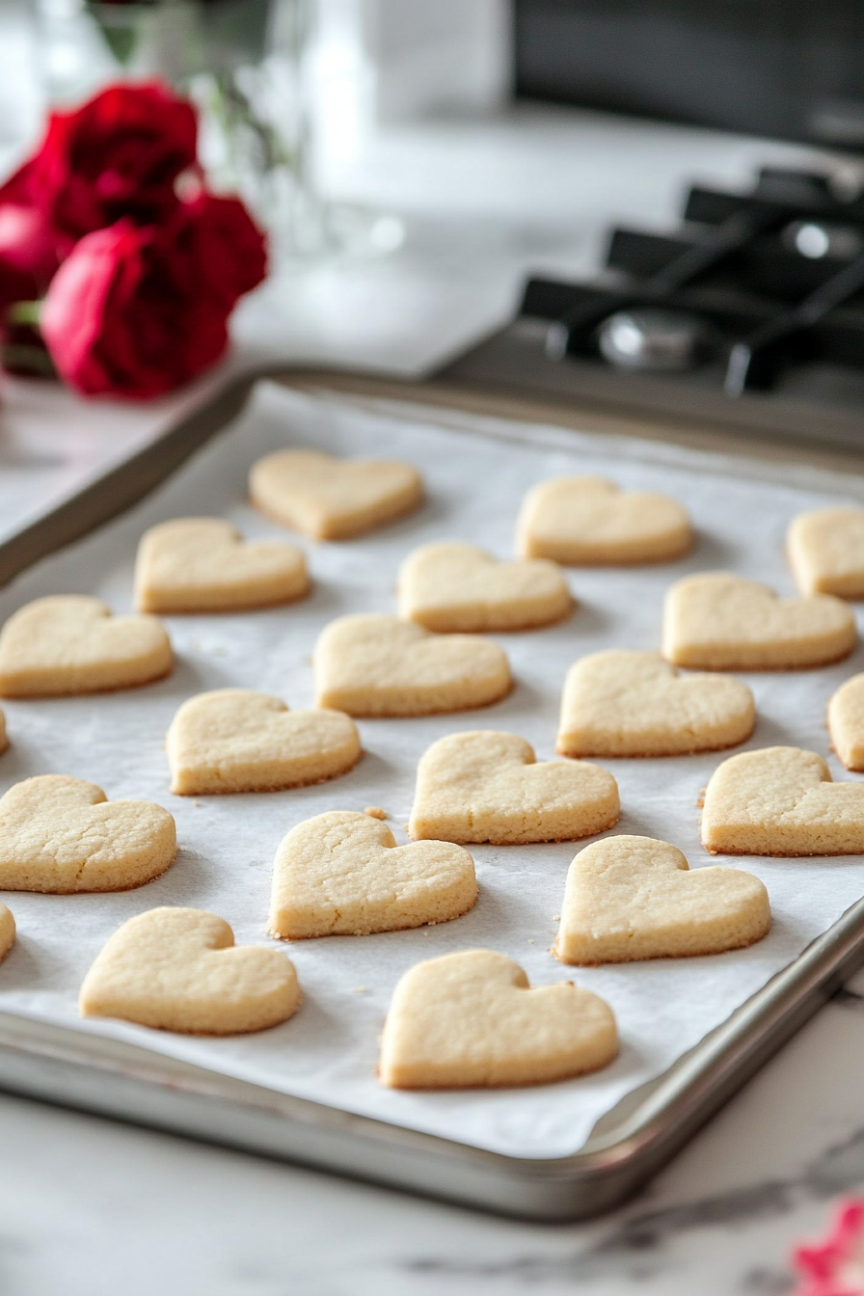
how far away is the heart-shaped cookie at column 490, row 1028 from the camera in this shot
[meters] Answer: Maybe 0.718 m.
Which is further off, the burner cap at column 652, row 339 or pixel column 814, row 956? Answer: The burner cap at column 652, row 339, I'd say.
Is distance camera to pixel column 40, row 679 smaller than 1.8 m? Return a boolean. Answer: True
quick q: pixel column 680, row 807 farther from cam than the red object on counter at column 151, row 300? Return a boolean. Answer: False
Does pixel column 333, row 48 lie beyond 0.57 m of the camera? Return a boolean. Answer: True
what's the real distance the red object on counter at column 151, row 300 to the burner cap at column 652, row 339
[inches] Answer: Roughly 8.5 in in a straight line.
